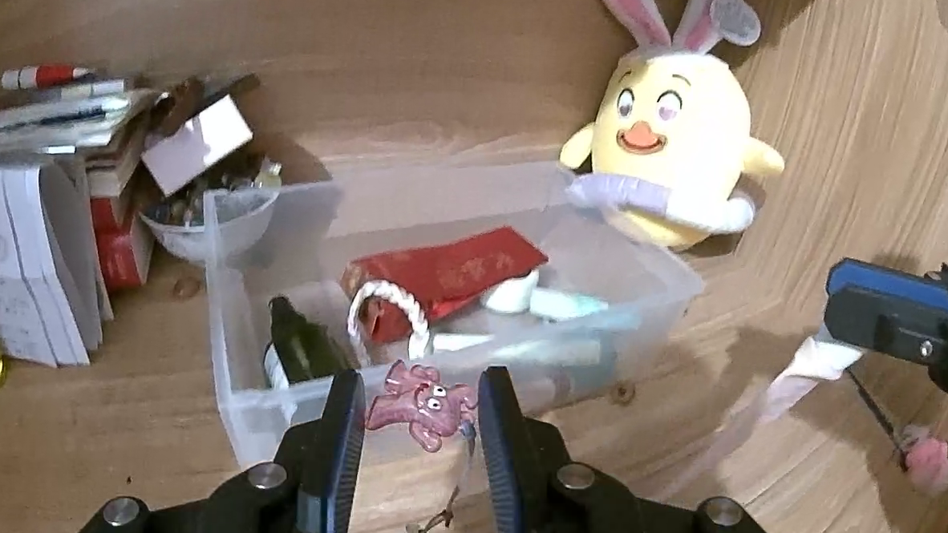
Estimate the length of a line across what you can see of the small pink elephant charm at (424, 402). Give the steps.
True size: about 2.0 cm
Opposite edges: (412, 437), (436, 371)
Apparent size = sqrt((436 - 412)^2 + (437 - 371)^2) = 70 px
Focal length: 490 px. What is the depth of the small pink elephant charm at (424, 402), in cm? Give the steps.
Depth = focal length * true size / apparent size = 490 * 2.0 / 70 = 14.0 cm
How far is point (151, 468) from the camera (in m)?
0.205
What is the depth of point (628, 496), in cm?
7.0
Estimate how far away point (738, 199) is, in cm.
34.5
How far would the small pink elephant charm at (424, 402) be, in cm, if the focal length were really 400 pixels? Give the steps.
Depth = focal length * true size / apparent size = 400 * 2.0 / 70 = 11.4 cm
